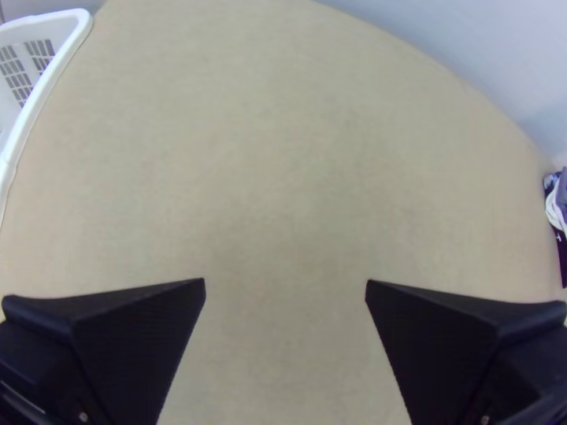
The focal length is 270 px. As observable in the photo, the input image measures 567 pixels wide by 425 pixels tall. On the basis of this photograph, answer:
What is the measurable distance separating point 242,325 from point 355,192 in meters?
0.161

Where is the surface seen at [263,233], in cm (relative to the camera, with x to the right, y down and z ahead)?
(-1.7, 1.7, 22.4)

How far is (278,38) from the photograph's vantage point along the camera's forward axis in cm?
28.1

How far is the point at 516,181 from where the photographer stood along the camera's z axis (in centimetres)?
38.7

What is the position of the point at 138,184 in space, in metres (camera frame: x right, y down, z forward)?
(-0.120, -0.024, 0.203)

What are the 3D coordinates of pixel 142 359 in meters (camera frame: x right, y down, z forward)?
(-0.039, 0.040, 0.059)

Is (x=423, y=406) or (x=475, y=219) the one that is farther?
(x=475, y=219)

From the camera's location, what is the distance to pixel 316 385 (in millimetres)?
206

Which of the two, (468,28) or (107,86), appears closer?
(107,86)

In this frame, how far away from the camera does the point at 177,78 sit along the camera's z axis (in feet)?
0.765

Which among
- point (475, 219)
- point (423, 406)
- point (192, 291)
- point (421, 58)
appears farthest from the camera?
point (421, 58)

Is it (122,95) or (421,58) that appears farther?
(421,58)

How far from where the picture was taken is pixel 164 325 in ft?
0.242

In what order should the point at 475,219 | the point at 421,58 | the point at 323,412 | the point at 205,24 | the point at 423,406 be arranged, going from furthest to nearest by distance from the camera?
the point at 421,58 > the point at 475,219 > the point at 205,24 > the point at 323,412 > the point at 423,406

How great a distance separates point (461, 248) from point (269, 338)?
25.9cm

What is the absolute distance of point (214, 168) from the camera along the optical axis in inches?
8.84

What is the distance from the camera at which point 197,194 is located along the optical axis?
21.5cm

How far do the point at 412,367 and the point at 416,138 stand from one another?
305mm

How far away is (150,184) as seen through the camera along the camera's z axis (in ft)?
0.675

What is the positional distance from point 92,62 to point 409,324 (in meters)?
0.348

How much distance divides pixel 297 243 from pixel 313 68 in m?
0.203

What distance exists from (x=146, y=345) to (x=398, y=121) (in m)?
0.337

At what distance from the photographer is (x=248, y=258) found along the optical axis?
21.6 cm
